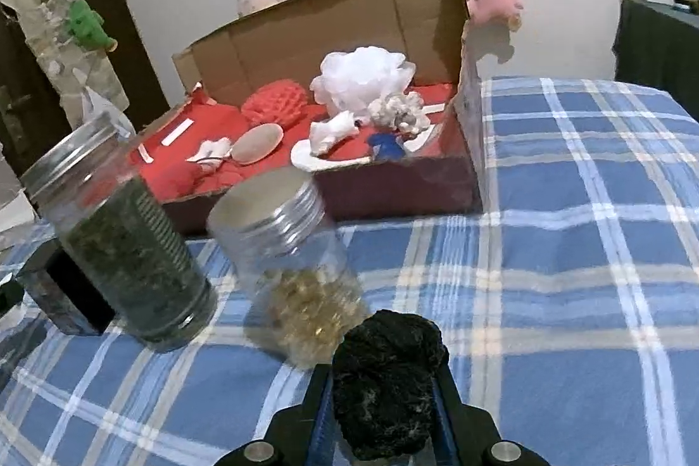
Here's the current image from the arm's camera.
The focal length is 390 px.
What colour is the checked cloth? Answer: Blue, white and beige
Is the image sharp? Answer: No, it is somewhat soft and blurry, especially around the jars.
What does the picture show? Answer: A gripper holds a dark fuzzy object over a checked cloth, with two clear jars and an open box of assorted items behind it.
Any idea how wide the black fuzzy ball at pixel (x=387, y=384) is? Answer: about 1.1 inches
